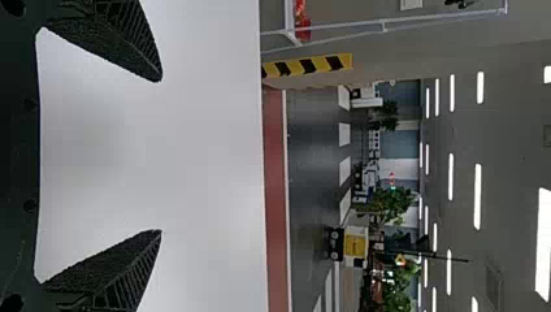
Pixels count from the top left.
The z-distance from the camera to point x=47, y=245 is 0.19 m.
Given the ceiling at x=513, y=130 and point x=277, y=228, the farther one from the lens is the ceiling at x=513, y=130.
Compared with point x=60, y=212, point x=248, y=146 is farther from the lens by 0.26 m.
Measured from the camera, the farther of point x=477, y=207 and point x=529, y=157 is point x=477, y=207.
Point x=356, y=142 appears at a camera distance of 9.26 m.
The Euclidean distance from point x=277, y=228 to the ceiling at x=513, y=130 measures 3.61 m.
